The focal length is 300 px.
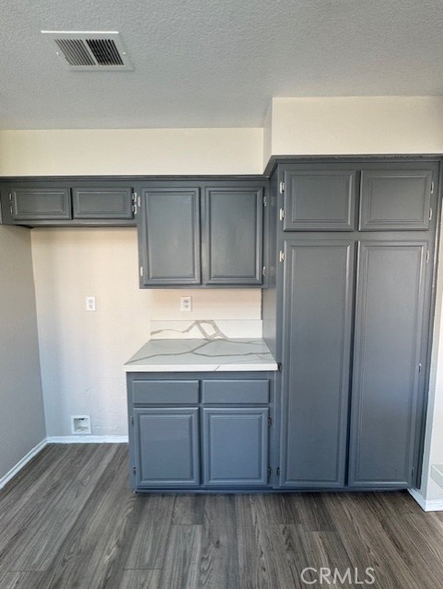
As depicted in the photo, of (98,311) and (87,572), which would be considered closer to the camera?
(87,572)

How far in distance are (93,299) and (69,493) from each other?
1412 millimetres

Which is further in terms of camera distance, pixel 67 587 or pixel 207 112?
pixel 207 112

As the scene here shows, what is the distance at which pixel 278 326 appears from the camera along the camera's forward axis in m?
1.84

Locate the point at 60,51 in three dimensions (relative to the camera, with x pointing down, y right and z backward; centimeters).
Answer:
(-108, -72, -132)

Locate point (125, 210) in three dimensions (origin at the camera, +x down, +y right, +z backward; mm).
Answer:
(-598, -680, -2098)

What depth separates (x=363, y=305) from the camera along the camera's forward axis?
1816mm

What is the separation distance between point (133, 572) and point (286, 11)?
8.52ft

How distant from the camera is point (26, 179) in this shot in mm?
2082

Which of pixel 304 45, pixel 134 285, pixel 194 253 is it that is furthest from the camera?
pixel 134 285

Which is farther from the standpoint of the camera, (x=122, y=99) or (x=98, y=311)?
(x=98, y=311)

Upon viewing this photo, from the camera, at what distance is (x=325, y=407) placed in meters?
1.86

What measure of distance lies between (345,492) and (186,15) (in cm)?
275

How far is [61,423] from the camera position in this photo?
8.57 ft

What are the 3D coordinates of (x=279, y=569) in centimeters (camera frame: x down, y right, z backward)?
(140, 30, -151)

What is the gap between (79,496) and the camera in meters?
2.01

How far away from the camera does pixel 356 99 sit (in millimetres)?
1708

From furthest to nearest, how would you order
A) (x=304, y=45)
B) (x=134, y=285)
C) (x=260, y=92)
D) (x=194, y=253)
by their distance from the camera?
1. (x=134, y=285)
2. (x=194, y=253)
3. (x=260, y=92)
4. (x=304, y=45)

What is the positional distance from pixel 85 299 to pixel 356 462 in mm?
2358

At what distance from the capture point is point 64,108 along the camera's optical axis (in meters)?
1.79

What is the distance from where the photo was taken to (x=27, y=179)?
2082 mm

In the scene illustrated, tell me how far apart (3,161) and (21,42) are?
3.40 feet

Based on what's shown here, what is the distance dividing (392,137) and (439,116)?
0.29m
